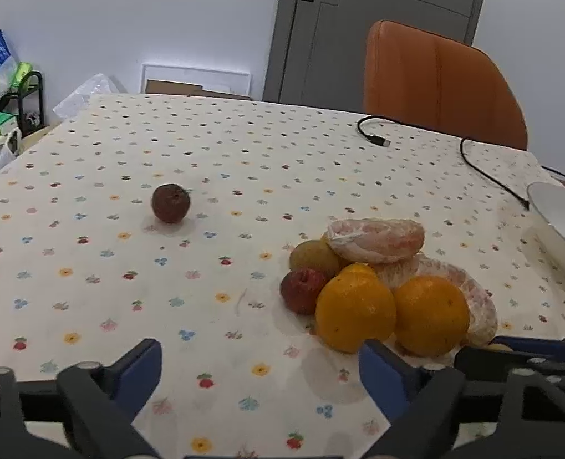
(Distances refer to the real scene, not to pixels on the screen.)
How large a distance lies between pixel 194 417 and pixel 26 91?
180.2cm

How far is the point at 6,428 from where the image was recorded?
58 mm

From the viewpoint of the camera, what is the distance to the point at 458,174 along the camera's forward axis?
0.46 metres

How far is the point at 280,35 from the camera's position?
62.37 inches

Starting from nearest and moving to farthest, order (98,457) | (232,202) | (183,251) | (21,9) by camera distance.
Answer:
(98,457)
(183,251)
(232,202)
(21,9)

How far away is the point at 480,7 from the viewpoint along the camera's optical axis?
1528 mm

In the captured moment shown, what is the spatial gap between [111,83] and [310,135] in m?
1.33

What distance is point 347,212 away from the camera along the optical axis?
0.32m

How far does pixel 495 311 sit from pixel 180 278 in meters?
0.19

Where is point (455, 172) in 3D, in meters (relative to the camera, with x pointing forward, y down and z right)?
(0.462, -0.070, 0.207)

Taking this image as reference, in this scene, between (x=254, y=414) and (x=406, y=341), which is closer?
(x=254, y=414)

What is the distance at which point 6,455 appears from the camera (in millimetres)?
50

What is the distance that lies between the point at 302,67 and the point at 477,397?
173.9cm

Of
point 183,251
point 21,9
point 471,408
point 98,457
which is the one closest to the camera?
point 98,457

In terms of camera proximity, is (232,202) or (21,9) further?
(21,9)

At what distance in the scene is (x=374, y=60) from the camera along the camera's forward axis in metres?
0.64

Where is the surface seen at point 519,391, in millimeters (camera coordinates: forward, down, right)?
(79, 37, 55)

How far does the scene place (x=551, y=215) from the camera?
376 mm

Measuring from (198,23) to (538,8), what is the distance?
1353mm

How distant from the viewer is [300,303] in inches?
8.24

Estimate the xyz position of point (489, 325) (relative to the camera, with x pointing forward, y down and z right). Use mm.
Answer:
(214, 54, 120)

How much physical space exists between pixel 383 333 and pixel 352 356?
0.02m

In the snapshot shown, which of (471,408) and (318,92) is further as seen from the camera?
(318,92)
